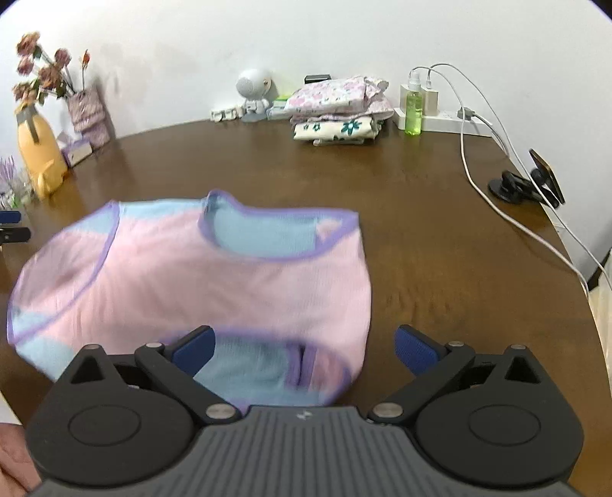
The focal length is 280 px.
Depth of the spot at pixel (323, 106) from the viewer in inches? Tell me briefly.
Roughly 16.3 inches.
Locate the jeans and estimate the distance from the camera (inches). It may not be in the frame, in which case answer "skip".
skip
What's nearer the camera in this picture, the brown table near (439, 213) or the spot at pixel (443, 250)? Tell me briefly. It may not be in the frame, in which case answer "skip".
Should be the spot at pixel (443, 250).
